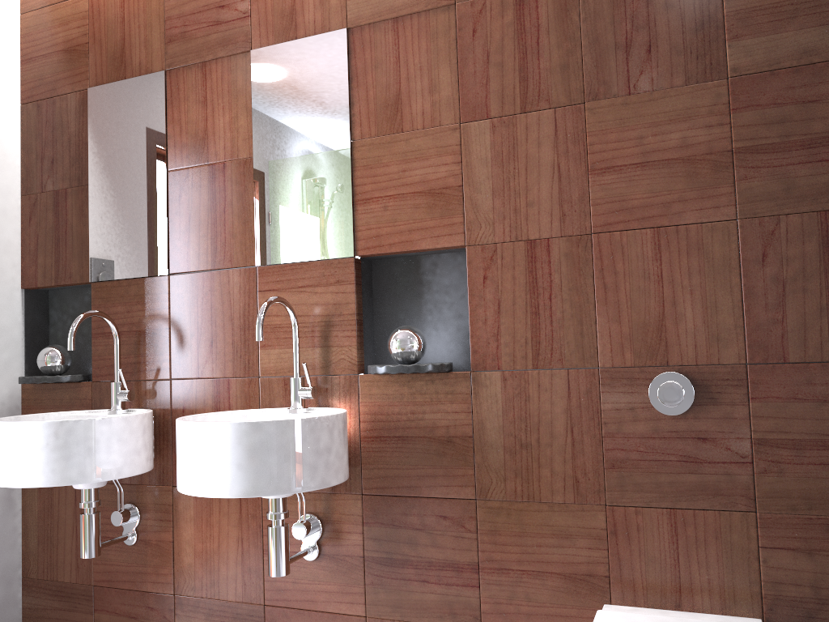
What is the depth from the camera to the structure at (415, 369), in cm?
187.2
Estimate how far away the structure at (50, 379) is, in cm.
234.6
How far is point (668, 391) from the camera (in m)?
1.586
